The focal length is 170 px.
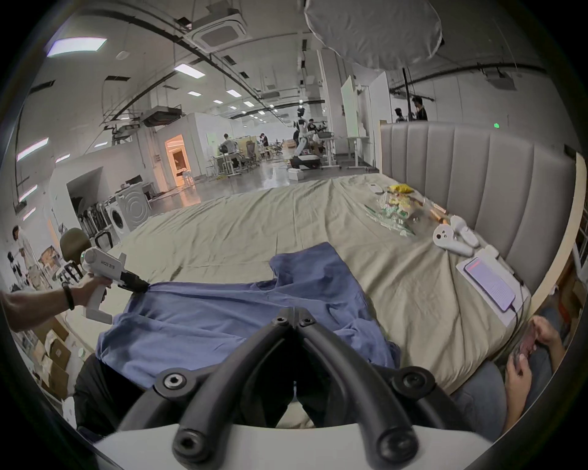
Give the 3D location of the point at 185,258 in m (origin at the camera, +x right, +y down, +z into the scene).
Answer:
(-0.376, 0.079, 0.521)

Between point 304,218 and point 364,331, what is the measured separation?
46.5 cm

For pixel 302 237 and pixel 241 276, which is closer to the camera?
pixel 241 276

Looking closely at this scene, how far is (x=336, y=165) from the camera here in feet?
12.709

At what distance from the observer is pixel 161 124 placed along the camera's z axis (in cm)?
477.5

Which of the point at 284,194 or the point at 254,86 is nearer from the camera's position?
the point at 284,194

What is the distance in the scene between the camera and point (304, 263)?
0.413 m

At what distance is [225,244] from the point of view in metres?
0.558

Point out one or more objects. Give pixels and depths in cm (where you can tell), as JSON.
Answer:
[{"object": "grey headboard", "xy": [461, 177]}, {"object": "plastic bag", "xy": [394, 203], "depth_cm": 53.1}, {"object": "shirt", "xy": [223, 317], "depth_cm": 31.1}, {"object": "phone", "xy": [489, 283]}]

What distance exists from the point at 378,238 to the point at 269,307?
344 millimetres

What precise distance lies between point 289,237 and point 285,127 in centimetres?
741.3

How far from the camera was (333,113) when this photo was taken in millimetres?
4594

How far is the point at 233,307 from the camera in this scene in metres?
0.328

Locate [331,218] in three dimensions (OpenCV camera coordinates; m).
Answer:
(0.130, -0.057, 0.599)

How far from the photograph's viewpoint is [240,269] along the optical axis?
0.439m

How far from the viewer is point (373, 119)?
2.580m

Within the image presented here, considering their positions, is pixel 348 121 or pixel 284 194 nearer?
pixel 284 194

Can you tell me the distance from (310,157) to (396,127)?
3.323 metres
